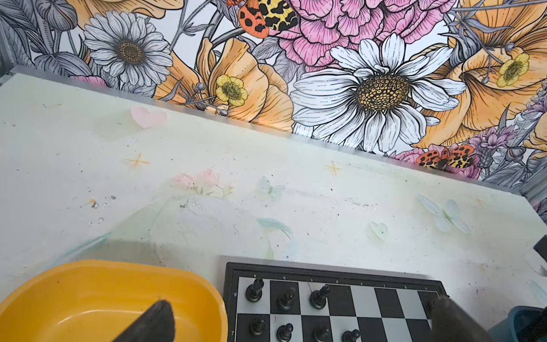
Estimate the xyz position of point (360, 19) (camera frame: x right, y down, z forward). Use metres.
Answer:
(0.143, -0.233, 0.434)

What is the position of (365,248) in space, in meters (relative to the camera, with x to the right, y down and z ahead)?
(0.148, 0.114, 0.432)

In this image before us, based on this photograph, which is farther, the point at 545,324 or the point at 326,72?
the point at 326,72

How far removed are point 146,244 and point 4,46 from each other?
0.398 metres

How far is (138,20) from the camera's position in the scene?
452 mm

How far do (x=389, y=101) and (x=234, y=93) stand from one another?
0.308 metres

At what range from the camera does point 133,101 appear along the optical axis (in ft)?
1.636

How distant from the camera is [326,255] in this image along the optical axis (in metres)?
0.406

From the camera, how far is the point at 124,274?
266mm

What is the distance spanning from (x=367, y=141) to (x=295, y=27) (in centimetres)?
28.7

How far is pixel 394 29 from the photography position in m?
0.443

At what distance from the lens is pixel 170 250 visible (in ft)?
1.161

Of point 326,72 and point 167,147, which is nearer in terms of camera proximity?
point 167,147

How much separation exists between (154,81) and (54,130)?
167mm

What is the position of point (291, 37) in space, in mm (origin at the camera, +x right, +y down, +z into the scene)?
(32, -211, 459)

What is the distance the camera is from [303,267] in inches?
15.11

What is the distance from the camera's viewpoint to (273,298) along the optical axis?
325mm

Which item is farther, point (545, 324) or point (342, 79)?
point (342, 79)

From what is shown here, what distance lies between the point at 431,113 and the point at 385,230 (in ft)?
0.882

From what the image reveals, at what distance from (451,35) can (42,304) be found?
2.046ft

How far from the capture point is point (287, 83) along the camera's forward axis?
1.700 feet
